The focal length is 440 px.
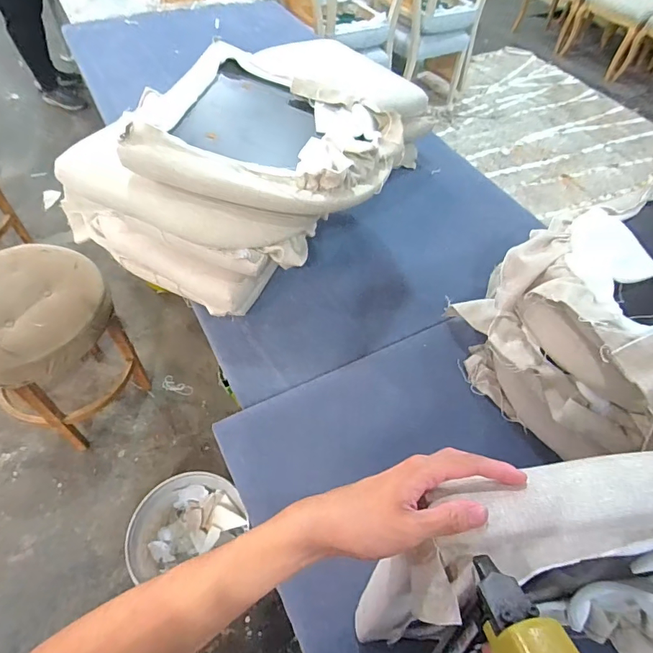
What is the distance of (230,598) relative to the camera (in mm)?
300

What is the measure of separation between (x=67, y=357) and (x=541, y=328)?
118.4 centimetres

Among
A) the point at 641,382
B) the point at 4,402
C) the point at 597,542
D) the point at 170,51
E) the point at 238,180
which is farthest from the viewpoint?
the point at 170,51

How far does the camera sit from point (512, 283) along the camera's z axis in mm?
800

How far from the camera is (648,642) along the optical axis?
62.2 cm

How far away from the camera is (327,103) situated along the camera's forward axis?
36.68 inches

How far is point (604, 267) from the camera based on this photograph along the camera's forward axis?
71.6 cm

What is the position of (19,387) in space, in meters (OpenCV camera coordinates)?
(-0.853, 0.171, 1.208)

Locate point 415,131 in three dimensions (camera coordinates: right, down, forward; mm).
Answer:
(282, -620, 1381)

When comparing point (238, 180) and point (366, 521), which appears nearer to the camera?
point (366, 521)

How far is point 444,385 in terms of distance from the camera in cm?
92.7

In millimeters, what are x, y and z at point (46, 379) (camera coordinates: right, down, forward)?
(-1092, 206, 1697)

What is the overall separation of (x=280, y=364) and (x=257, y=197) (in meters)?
0.364

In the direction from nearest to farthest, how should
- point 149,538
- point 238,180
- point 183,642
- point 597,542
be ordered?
point 183,642 → point 597,542 → point 238,180 → point 149,538

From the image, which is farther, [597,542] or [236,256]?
[236,256]

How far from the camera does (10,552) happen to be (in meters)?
1.342

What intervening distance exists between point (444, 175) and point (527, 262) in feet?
2.287

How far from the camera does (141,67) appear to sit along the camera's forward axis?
1644mm

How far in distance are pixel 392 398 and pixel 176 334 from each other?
123.5 cm

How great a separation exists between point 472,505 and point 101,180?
840 mm

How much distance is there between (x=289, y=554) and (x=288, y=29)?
229.2 cm

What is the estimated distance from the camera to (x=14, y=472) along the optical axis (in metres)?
1.479

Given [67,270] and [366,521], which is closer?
[366,521]
